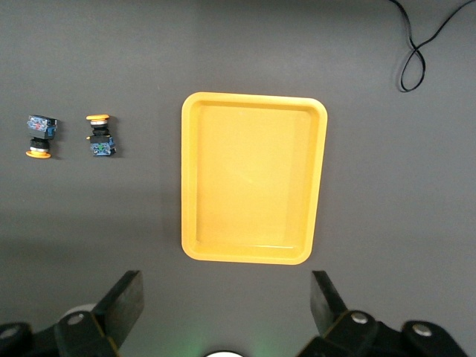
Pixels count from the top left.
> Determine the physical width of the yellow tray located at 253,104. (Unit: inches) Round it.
10 inches
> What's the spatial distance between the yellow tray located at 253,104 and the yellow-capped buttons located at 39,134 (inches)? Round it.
16 inches
